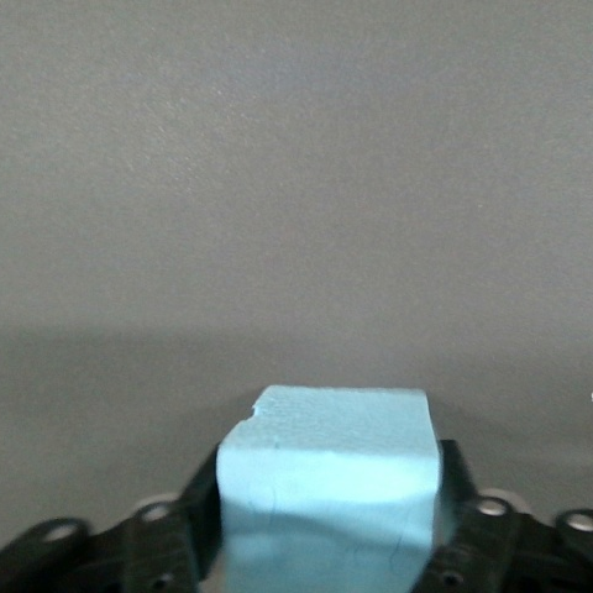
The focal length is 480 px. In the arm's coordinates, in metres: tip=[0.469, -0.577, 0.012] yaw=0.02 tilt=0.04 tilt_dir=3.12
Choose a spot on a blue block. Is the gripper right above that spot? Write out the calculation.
Blue block: at (326, 493)
Spot straight below the gripper: (338, 482)
Gap right in the image ~ 0.000 m
Gap up in the image ~ 0.015 m (measured in the arm's xy plane; from this camera angle, the point appears below the landing spot)
Image right, in the arm's axes = (cos(yaw), sin(yaw)) = (cos(0.02), sin(0.02)) = (1.000, 0.020)
Image up, in the arm's axes = (-sin(yaw), cos(yaw)) = (-0.020, 1.000)
Move = gap right * image right + gap up * image up = 0.000 * (1.000, 0.020) + 0.015 * (-0.020, 1.000) = (0.000, 0.015) m
Goal = tip + move = (0.469, -0.577) + (0.000, 0.015) = (0.469, -0.562) m
Length of the move = sqrt(0.000**2 + 0.015**2) = 0.015 m
Lined up (within 0.02 m)? 0.015 < 0.02, so yes
